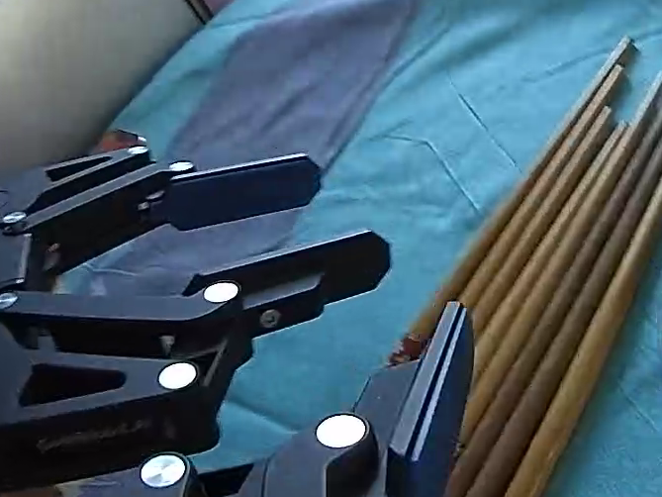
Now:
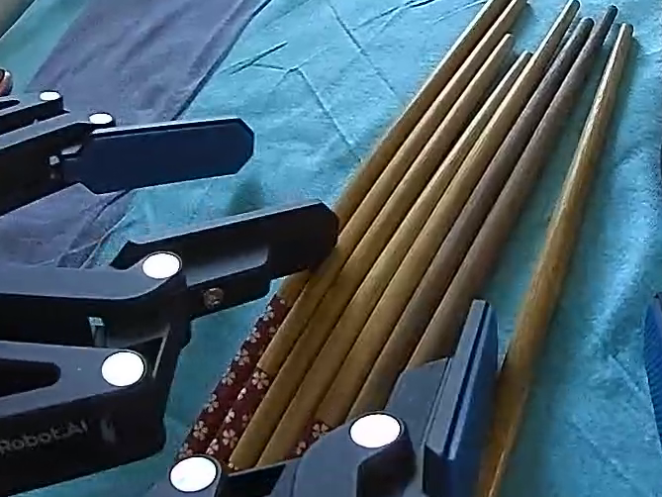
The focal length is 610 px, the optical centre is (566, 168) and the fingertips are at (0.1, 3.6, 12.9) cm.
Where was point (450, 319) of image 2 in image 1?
[561, 353]
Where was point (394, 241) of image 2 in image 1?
[515, 287]
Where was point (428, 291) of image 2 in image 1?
[544, 329]
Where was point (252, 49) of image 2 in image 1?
[383, 123]
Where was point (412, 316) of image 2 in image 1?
[530, 350]
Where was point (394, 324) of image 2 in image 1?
[513, 352]
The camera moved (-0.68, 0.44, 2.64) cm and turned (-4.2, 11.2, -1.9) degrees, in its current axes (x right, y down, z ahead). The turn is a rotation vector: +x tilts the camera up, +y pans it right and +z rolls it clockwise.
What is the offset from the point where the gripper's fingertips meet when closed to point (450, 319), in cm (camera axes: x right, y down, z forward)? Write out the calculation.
In image 1: (561, 353)
Lens distortion: too large to triangulate
Depth by eye ≈ 12.7 cm
Right of the camera = (x - centre x) * depth / focal length = (450 - 566) * 12.7 / 610 = -2.4 cm
Down from the camera = (y - centre y) * depth / focal length = (319 - 168) * 12.7 / 610 = 3.1 cm
From the fingertips = (right, down, depth) - fingertips = (-2.4, 3.1, 12.7) - (0.1, 3.6, 12.9) = (-2.5, -0.5, -0.2) cm
Between the fingers? maybe
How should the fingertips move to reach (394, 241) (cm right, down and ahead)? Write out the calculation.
In image 1: (515, 287)
Lens distortion: small
Corrected for the turn = (515, 287) rotated by (4.2, -11.2, 1.9) degrees = (389, 241)
Disparity in x = 389 - 394 = -5 px, too small to triangulate
Depth by eye ≈ 14.0 cm
Right of the camera ≈ -4.1 cm
Down from the camera ≈ 1.7 cm
From the fingertips = (right, down, depth) - fingertips = (-4.1, 1.7, 14.0) - (0.1, 3.6, 12.9) = (-4.2, -1.9, 1.1) cm
Between the fingers? no
